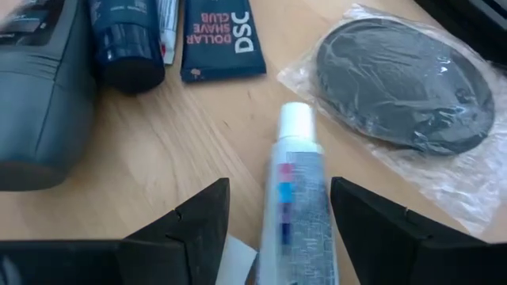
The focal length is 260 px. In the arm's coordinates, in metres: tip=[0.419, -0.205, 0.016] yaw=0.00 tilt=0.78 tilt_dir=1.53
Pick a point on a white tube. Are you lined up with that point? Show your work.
White tube: at (299, 201)
Spot straight below the gripper: (279, 187)
Error right in the image ~ 0.006 m
Error up in the image ~ -0.008 m
Image right, in the arm's axes = (cos(yaw), sin(yaw)) = (cos(0.00), sin(0.00)) = (1.000, 0.000)
Image up, in the arm's axes = (-sin(yaw), cos(yaw)) = (0.000, 1.000)
Move = error right * image right + error up * image up = 0.006 * (1.000, 0.000) + (-0.008) * (0.000, 1.000) = (0.006, -0.008) m
New position = tip + move = (0.419, -0.205) + (0.006, -0.008) = (0.425, -0.213) m
Length of the move = sqrt(0.006**2 + (-0.008)**2) = 0.010 m
Lined up (within 0.02 m)? 0.010 < 0.02, so yes
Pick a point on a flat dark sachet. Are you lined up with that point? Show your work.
Flat dark sachet: at (218, 36)
Spot straight below the gripper: (279, 187)
Error right in the image ~ -0.031 m
Error up in the image ~ 0.083 m
Image right, in the arm's axes = (cos(yaw), sin(yaw)) = (cos(0.00), sin(0.00)) = (1.000, 0.000)
Image up, in the arm's axes = (-sin(yaw), cos(yaw)) = (0.000, 1.000)
Move = error right * image right + error up * image up = -0.031 * (1.000, 0.000) + 0.083 * (0.000, 1.000) = (-0.031, 0.083) m
New position = tip + move = (0.419, -0.205) + (-0.031, 0.083) = (0.388, -0.122) m
Length of the move = sqrt((-0.031)**2 + 0.083**2) = 0.089 m
Lined up (within 0.02 m)? 0.089 >= 0.02, so no
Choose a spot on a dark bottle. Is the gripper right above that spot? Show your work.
Dark bottle: at (125, 36)
Spot straight below the gripper: (279, 187)
Error right in the image ~ -0.069 m
Error up in the image ~ 0.062 m
Image right, in the arm's axes = (cos(yaw), sin(yaw)) = (cos(0.00), sin(0.00)) = (1.000, 0.000)
Image up, in the arm's axes = (-sin(yaw), cos(yaw)) = (0.000, 1.000)
Move = error right * image right + error up * image up = -0.069 * (1.000, 0.000) + 0.062 * (0.000, 1.000) = (-0.069, 0.062) m
New position = tip + move = (0.419, -0.205) + (-0.069, 0.062) = (0.350, -0.143) m
Length of the move = sqrt((-0.069)**2 + 0.062**2) = 0.093 m
Lined up (within 0.02 m)? 0.093 >= 0.02, so no
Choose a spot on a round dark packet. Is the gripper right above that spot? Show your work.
Round dark packet: at (402, 90)
Spot straight below the gripper: (279, 187)
Error right in the image ~ 0.067 m
Error up in the image ~ 0.052 m
Image right, in the arm's axes = (cos(yaw), sin(yaw)) = (cos(0.00), sin(0.00)) = (1.000, 0.000)
Image up, in the arm's axes = (-sin(yaw), cos(yaw)) = (0.000, 1.000)
Move = error right * image right + error up * image up = 0.067 * (1.000, 0.000) + 0.052 * (0.000, 1.000) = (0.067, 0.052) m
New position = tip + move = (0.419, -0.205) + (0.067, 0.052) = (0.486, -0.153) m
Length of the move = sqrt(0.067**2 + 0.052**2) = 0.085 m
Lined up (within 0.02 m)? 0.085 >= 0.02, so no
